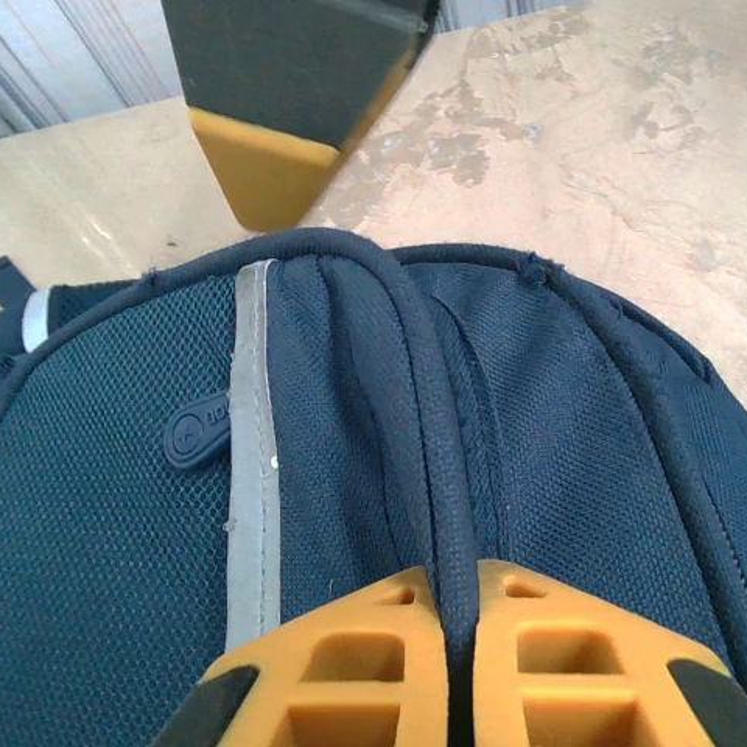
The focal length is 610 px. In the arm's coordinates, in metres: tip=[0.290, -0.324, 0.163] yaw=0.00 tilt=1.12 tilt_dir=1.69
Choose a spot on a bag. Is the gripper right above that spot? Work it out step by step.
Bag: at (615, 452)
Going straight down, the gripper lands at: (457, 590)
Error right in the picture: about 0.027 m
Error up in the picture: about 0.025 m
Picture right, in the arm's axes = (cos(yaw), sin(yaw)) = (cos(0.00), sin(0.00)) = (1.000, 0.000)
Picture up, in the arm's axes = (-sin(yaw), cos(yaw)) = (0.000, 1.000)
Move = error right * picture right + error up * picture up = 0.027 * (1.000, 0.000) + 0.025 * (0.000, 1.000) = (0.027, 0.025) m
Target = tip + move = (0.290, -0.324) + (0.027, 0.025) = (0.317, -0.299) m
Length of the move = sqrt(0.027^2 + 0.025^2) = 0.037 m
Lined up (within 0.02 m)? 0.037 >= 0.02, so no
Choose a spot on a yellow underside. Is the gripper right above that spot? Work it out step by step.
Yellow underside: at (266, 168)
Going straight down, the gripper lands at: (457, 590)
Error right in the picture: about -0.046 m
Error up in the picture: about 0.101 m
Picture right, in the arm's axes = (cos(yaw), sin(yaw)) = (cos(0.00), sin(0.00)) = (1.000, 0.000)
Picture up, in the arm's axes = (-sin(yaw), cos(yaw)) = (0.000, 1.000)
Move = error right * picture right + error up * picture up = -0.046 * (1.000, 0.000) + 0.101 * (0.000, 1.000) = (-0.046, 0.101) m
Target = tip + move = (0.290, -0.324) + (-0.046, 0.101) = (0.244, -0.223) m
Length of the move = sqrt((-0.046)^2 + 0.101^2) = 0.111 m
Lined up (within 0.02 m)? 0.111 >= 0.02, so no
